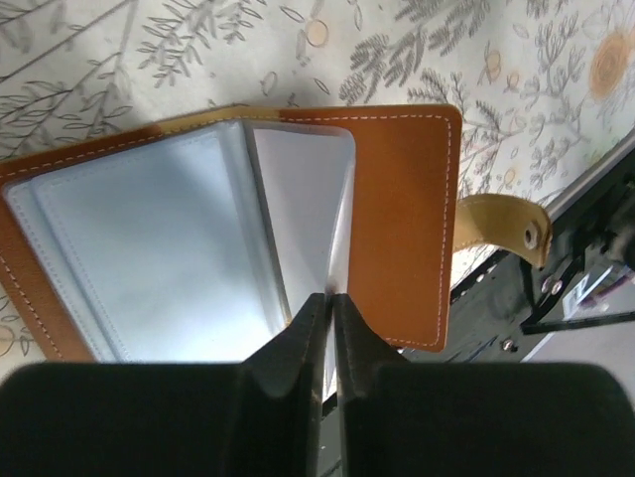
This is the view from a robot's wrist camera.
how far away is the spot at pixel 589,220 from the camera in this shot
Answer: 29.5 cm
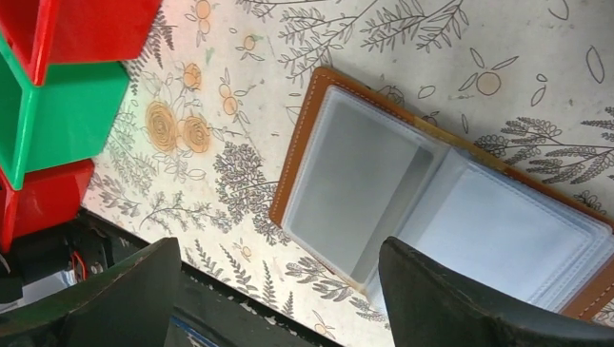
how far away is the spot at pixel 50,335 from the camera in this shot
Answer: 6.4 cm
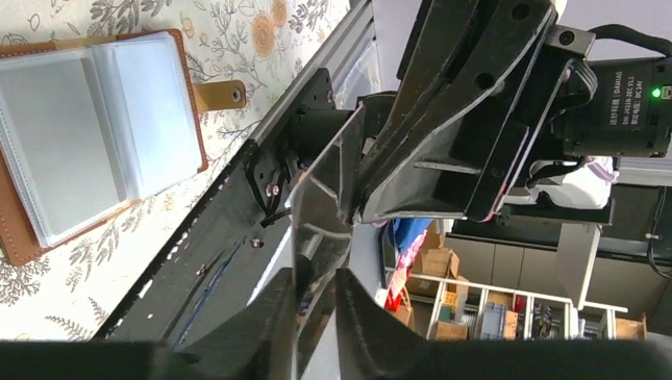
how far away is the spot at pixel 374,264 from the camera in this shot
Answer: 83.6 cm
